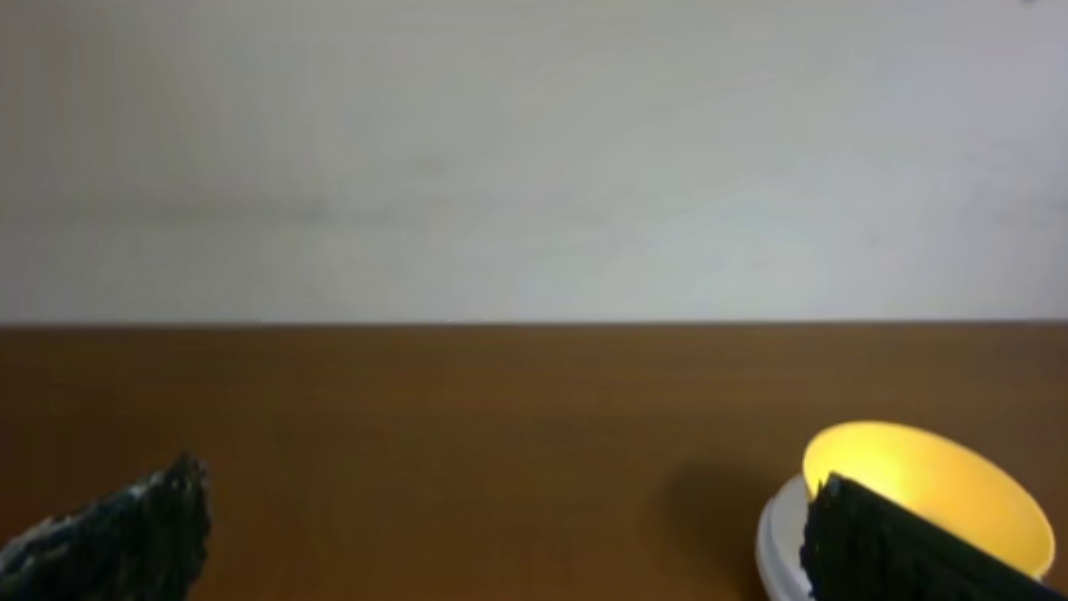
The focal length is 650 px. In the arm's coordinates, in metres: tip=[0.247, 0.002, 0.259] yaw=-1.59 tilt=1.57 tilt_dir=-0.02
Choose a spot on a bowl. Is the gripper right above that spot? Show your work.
Bowl: pixel (927, 488)
Going straight down, the gripper lands: below the image
Offset right in the image: about 0.255 m
Offset up in the image: about 0.227 m
Image right, in the arm's axes = (cos(yaw), sin(yaw)) = (cos(-1.59), sin(-1.59)) = (-0.019, -1.000)
Image up, in the arm's axes = (-sin(yaw), cos(yaw)) = (1.000, -0.019)
Move = offset right * image right + offset up * image up = 0.255 * (-0.019, -1.000) + 0.227 * (1.000, -0.019) = (0.222, -0.259) m
New position = tip + move = (0.247, 0.002) + (0.222, -0.259) = (0.469, -0.257) m
Length of the move = sqrt(0.222^2 + (-0.259)^2) = 0.341 m
Lined up (within 0.02 m)? 0.341 >= 0.02, so no
